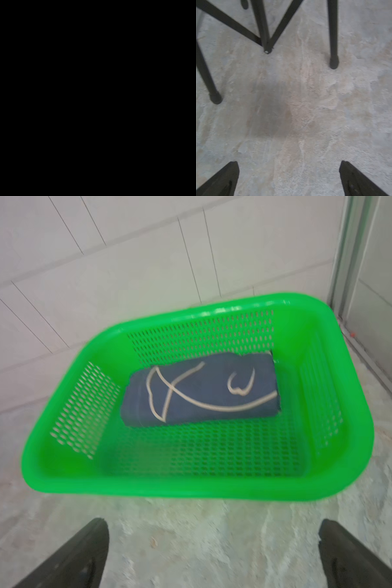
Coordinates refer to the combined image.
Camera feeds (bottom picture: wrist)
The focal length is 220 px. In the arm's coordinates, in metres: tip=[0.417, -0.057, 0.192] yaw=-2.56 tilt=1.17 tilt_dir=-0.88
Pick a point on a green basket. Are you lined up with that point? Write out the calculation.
Green basket: pixel (180, 487)
Spot straight below the gripper: (259, 567)
Error right in the picture: about -0.056 m
Error up in the picture: about 0.048 m
Picture right, in the arm's axes = (cos(yaw), sin(yaw)) = (cos(-2.56), sin(-2.56)) = (-0.836, -0.549)
Picture up, in the arm's axes = (-sin(yaw), cos(yaw)) = (0.549, -0.836)
Move = error right * picture right + error up * picture up = -0.056 * (-0.836, -0.549) + 0.048 * (0.549, -0.836) = (0.073, -0.009) m
Target = tip + move = (0.417, -0.057) + (0.073, -0.009) = (0.490, -0.066) m
Distance to move = sqrt(0.073^2 + (-0.009)^2) = 0.074 m
Lined up (within 0.02 m)? 0.074 >= 0.02, so no
